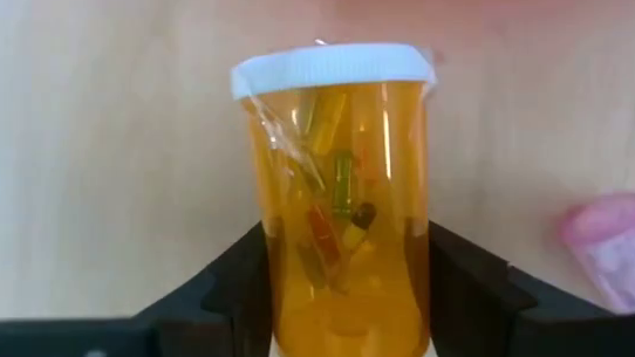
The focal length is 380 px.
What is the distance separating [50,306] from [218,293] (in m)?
0.09

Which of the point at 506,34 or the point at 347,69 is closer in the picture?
the point at 347,69

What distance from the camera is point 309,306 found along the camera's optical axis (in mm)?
79

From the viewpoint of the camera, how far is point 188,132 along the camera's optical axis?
112mm

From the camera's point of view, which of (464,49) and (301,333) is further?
(464,49)

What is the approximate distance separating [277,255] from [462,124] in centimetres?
6.7

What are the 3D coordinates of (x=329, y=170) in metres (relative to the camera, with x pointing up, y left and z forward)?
(0.002, -0.002, 0.076)

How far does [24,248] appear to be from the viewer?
115 millimetres

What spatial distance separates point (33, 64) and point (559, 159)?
0.16 metres

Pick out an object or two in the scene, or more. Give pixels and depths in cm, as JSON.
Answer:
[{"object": "orange medicine bottle", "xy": [341, 196], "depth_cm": 7.6}, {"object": "pink vial", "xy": [625, 248], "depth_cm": 10.6}]

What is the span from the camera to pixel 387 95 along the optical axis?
7.6 centimetres

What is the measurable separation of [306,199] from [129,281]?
7.4 cm

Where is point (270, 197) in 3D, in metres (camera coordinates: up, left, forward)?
(-0.004, 0.010, 0.083)

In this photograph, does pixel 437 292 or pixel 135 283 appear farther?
pixel 135 283

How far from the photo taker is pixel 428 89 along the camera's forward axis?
0.11 m

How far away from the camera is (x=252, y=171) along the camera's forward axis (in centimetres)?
11.2

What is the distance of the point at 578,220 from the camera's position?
0.11 meters

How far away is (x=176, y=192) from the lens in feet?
0.37
